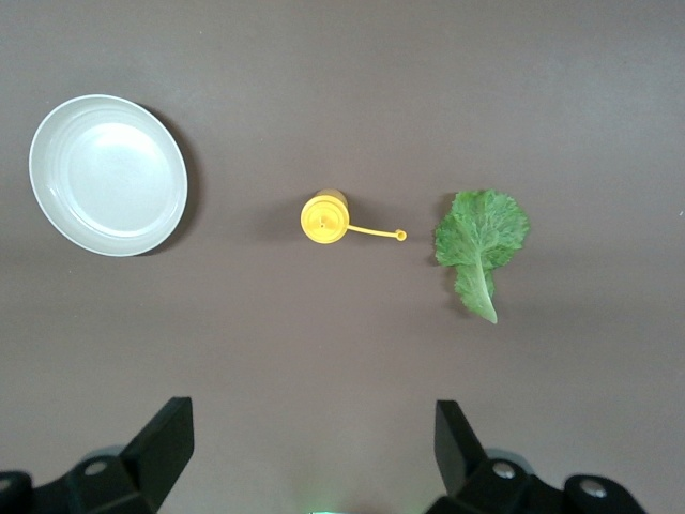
- what correction lines the end effector up with the leaf near x=484, y=229? horizontal and vertical
[centimetres] Use signs: + is right and down.
= 19.1, -5.4
- Is the leaf near x=484, y=229 beyond where the jaws end up after a 30 cm advance along their pointing direction? Yes or no?
= Yes
